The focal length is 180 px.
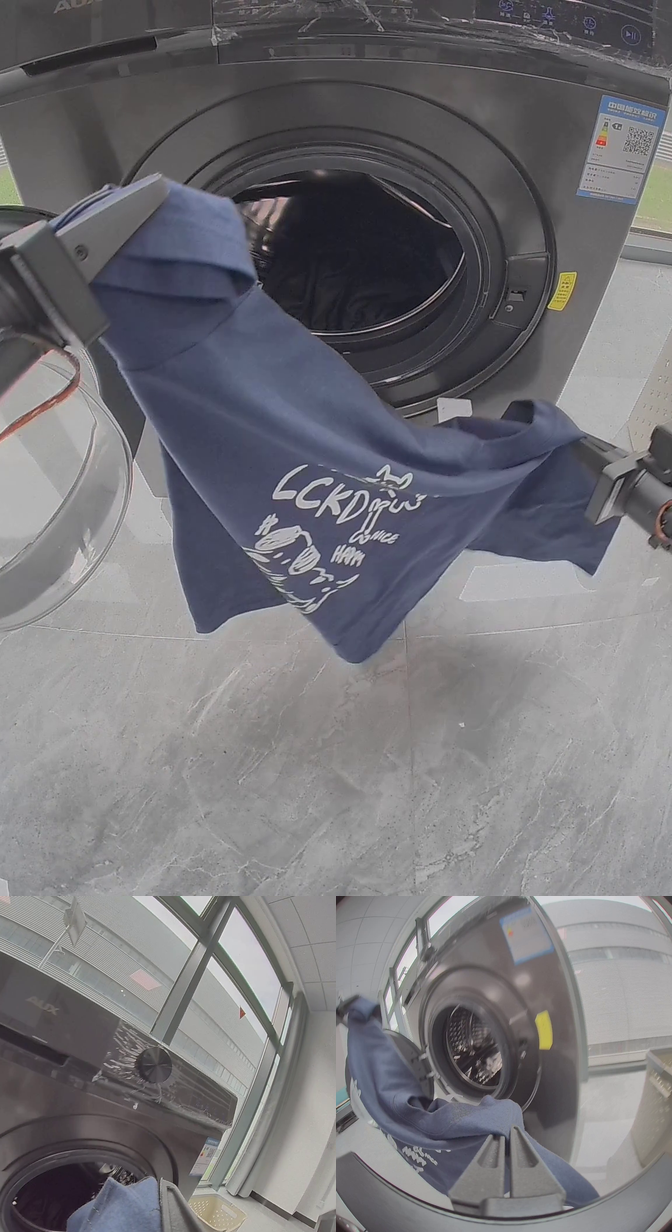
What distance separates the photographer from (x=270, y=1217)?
1.49 metres

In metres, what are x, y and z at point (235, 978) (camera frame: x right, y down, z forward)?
(0.632, -0.806, 1.582)

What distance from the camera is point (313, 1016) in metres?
2.38

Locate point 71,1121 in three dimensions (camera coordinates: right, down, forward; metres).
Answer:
(-0.142, 0.083, 0.236)

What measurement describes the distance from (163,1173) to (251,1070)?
194.8 cm

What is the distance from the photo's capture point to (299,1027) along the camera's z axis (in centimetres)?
222.9

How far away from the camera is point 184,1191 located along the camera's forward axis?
0.40 m

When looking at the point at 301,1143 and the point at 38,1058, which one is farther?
the point at 301,1143

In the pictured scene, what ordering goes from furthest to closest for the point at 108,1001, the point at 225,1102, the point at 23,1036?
the point at 108,1001, the point at 225,1102, the point at 23,1036

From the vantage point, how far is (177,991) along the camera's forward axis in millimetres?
1192

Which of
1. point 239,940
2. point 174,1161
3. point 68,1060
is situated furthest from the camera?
point 239,940

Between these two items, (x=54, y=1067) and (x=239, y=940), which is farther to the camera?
(x=239, y=940)

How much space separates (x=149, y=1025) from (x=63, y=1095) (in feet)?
3.36

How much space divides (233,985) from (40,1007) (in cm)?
177.0

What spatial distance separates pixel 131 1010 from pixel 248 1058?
1427mm

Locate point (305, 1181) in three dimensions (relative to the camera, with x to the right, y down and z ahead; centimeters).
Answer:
(171.0, 135.0, 161.6)

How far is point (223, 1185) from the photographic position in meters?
1.92

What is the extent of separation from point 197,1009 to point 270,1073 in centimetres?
148.9

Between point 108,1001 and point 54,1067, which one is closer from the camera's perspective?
point 54,1067

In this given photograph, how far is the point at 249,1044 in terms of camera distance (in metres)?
1.93

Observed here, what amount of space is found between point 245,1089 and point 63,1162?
2.08 meters

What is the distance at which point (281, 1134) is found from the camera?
2047 millimetres

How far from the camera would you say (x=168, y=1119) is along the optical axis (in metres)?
0.33
